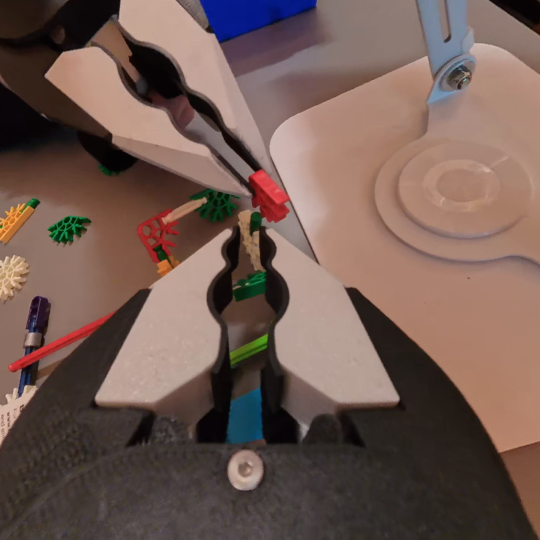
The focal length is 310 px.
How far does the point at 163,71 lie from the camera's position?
147 millimetres

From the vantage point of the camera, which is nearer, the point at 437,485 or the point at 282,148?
the point at 437,485

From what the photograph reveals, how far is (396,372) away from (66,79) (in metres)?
0.165

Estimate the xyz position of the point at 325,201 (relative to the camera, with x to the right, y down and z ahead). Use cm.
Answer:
(3.4, -4.5, 19.6)

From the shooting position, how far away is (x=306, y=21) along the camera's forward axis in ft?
0.921

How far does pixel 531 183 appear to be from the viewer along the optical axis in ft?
0.535

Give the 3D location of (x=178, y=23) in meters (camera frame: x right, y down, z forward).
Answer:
(-0.040, -0.106, 0.124)

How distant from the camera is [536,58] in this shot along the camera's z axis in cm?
20.6

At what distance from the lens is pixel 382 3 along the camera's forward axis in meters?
0.265

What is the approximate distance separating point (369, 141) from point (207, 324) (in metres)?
0.181

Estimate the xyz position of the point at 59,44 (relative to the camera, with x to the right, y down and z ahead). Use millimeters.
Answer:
(-91, -98, 122)

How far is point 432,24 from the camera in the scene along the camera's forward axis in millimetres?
160

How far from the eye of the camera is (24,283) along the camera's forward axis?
0.753 feet

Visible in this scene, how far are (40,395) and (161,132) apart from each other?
105 mm

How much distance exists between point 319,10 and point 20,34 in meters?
0.267

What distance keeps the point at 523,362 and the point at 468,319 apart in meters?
0.025

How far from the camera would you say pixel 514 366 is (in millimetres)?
142

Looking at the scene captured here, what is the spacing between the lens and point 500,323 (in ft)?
0.488

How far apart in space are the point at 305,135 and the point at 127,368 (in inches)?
8.00
